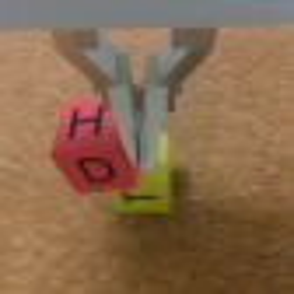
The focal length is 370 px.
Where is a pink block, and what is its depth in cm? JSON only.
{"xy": [89, 152], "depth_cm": 17.0}
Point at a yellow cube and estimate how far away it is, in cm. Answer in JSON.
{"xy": [152, 194], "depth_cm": 21.0}
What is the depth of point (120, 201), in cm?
21.5
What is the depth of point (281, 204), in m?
0.22
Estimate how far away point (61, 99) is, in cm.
29.5
